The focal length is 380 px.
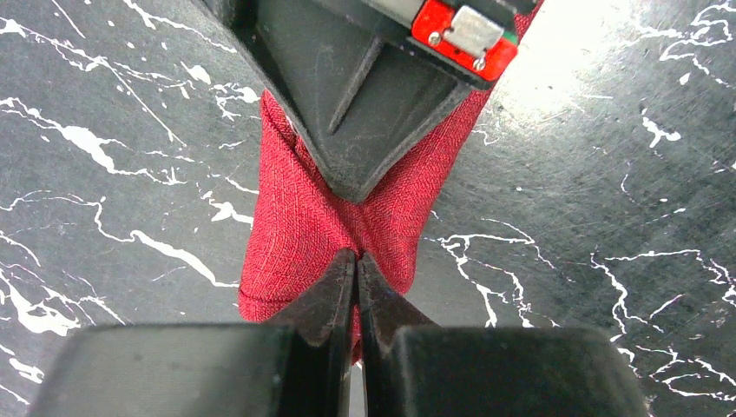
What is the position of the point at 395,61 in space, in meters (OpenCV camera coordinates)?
(0.009, -0.040, 0.099)

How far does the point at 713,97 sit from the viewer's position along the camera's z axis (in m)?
0.136

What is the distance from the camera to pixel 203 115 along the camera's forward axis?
0.533 feet

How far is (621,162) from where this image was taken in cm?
14.9

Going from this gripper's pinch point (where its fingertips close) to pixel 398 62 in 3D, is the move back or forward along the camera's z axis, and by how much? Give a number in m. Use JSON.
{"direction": "back", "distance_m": 0.051}

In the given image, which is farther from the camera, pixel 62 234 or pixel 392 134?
pixel 62 234

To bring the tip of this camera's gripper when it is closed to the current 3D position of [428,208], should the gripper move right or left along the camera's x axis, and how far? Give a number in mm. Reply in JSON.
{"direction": "right", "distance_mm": 29}

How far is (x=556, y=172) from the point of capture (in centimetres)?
15.4

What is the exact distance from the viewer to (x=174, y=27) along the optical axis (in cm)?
15.0

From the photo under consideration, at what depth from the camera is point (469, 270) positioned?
0.579 feet

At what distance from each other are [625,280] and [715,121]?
2.85 inches

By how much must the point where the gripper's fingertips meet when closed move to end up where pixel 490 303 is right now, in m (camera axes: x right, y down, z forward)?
(0.065, 0.027, 0.033)

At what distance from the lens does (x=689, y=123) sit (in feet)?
0.461

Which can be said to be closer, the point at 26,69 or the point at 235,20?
the point at 235,20

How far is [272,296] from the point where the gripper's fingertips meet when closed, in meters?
0.037

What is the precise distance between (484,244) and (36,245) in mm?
235

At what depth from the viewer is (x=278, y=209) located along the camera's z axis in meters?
0.145

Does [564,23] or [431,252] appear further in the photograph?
[431,252]

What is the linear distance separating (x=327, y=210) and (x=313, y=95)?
4.5 centimetres

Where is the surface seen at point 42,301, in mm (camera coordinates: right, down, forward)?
(-188, 52, 218)

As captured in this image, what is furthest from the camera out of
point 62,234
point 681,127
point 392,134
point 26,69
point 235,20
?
point 62,234

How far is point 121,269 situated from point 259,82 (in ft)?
0.430

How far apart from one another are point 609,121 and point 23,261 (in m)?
0.300

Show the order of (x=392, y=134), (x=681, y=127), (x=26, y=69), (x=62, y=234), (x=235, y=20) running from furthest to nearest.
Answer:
1. (x=62, y=234)
2. (x=26, y=69)
3. (x=681, y=127)
4. (x=392, y=134)
5. (x=235, y=20)

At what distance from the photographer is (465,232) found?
0.169 meters

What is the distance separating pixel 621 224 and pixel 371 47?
13.7 cm

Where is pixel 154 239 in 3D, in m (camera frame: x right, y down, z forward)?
(-0.106, 0.014, 0.191)
